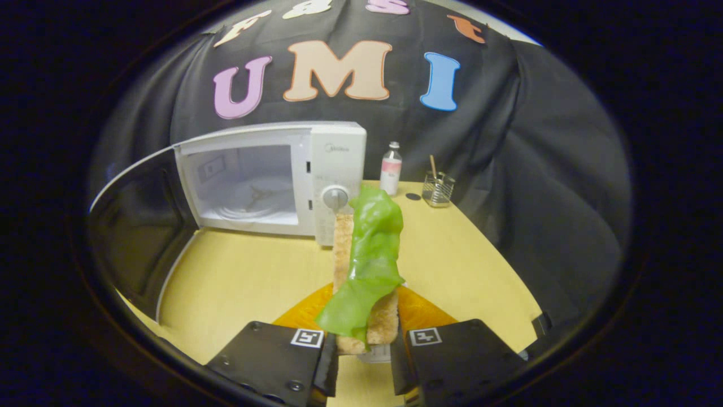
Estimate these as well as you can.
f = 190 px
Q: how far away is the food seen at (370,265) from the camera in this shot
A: about 3.8 inches
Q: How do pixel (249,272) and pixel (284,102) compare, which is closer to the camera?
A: pixel (249,272)
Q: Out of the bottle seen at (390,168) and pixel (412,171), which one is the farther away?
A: pixel (412,171)
